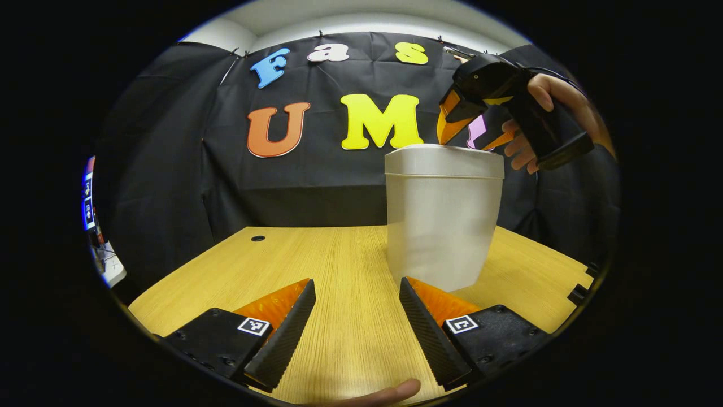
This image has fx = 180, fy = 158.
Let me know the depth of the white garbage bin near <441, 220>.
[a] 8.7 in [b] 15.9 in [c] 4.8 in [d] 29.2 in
a
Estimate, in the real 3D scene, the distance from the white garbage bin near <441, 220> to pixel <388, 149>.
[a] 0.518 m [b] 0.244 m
a
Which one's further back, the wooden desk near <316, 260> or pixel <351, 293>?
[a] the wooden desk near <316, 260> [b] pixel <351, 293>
a
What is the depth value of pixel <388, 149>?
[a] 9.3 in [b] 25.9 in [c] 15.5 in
b
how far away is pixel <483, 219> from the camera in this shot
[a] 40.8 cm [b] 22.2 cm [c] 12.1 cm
b
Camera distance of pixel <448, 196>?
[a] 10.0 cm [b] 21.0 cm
b
